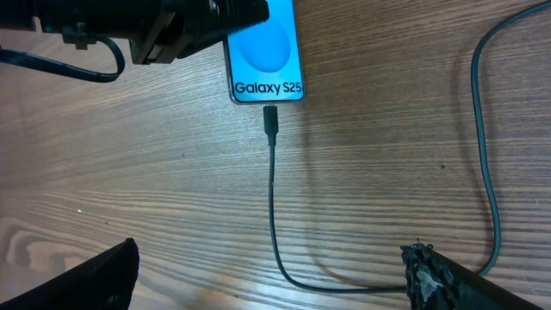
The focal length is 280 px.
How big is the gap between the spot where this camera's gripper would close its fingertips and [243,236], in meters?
0.216

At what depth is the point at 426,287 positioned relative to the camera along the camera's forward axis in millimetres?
83

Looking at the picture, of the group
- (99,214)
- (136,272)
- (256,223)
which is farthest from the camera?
(99,214)

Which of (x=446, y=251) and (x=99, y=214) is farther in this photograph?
(x=99, y=214)

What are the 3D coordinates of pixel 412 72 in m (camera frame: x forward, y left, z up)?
(0.217, -0.109, 0.064)

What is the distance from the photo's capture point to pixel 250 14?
0.706 feet

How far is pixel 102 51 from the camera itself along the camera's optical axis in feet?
1.263

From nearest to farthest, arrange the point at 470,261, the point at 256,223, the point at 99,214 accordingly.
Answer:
the point at 470,261 < the point at 256,223 < the point at 99,214

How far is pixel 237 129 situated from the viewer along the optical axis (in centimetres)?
29.4

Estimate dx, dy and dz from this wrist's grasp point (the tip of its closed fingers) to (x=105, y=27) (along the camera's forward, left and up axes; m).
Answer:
(0.072, 0.101, 0.111)

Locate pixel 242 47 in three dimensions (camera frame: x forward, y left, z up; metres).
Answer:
(0.228, 0.025, 0.087)

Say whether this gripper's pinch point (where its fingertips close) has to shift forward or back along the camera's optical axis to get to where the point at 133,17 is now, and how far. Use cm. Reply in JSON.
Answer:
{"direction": "forward", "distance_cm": 7.4}

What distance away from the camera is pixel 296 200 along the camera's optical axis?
0.270m

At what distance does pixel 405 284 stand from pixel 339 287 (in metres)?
0.057

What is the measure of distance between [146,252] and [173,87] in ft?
0.733

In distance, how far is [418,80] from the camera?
21.5cm

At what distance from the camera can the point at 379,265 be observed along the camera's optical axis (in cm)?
24.0

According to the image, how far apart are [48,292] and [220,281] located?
28.6 centimetres

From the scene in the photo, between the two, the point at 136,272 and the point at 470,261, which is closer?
the point at 136,272

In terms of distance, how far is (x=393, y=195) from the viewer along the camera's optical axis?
0.230 meters

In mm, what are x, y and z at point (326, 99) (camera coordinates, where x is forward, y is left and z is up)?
(249, -48, 49)

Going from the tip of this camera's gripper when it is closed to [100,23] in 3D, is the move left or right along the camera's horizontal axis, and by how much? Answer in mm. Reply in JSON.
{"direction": "left", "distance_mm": 102}

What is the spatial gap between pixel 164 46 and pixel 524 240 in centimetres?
28.6

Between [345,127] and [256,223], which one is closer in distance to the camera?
[345,127]

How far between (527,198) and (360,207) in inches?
4.48

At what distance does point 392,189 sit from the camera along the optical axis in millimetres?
231

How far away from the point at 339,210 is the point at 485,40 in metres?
0.169
